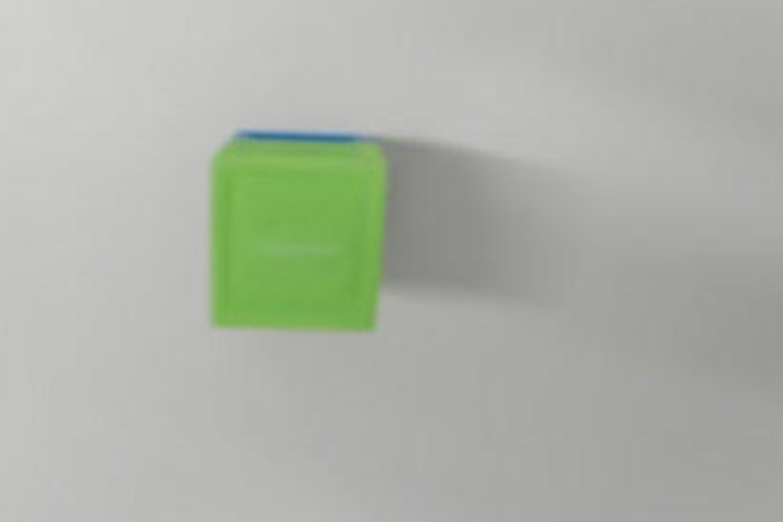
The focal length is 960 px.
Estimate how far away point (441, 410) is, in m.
0.425
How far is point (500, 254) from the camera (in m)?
0.405
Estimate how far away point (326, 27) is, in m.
0.380
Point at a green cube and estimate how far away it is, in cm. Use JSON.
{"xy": [300, 199], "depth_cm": 29.6}
